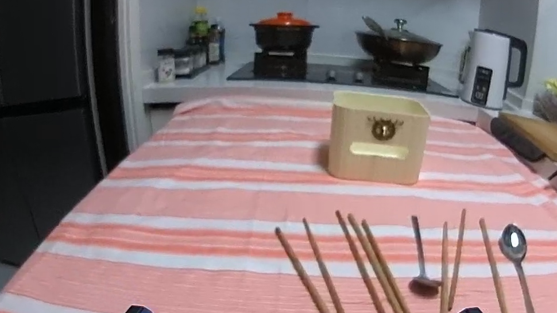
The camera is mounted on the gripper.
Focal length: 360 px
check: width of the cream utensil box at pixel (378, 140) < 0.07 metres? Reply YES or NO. NO.
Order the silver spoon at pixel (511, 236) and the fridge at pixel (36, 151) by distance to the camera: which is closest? The silver spoon.
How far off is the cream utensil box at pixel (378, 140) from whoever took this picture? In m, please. 0.564 metres.
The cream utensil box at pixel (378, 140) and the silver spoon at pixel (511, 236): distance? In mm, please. 261 millimetres.
